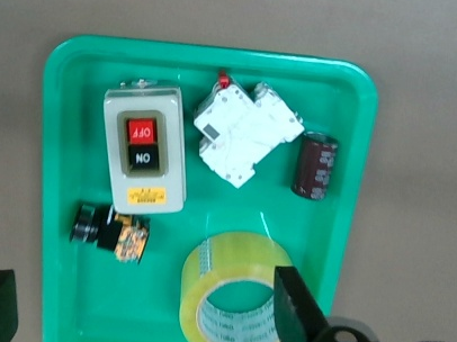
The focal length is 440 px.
Question: Considering only the image, should the tape be slid left or right to align with the gripper?
Answer: left

Question: left or right: which way does the green tray at (109, 309) go to reach the tape?
Answer: right

Question: moving the gripper 40 centimetres forward: do the fingertips end up past the green tray at (109, 309)? Reply YES or NO.
Answer: YES

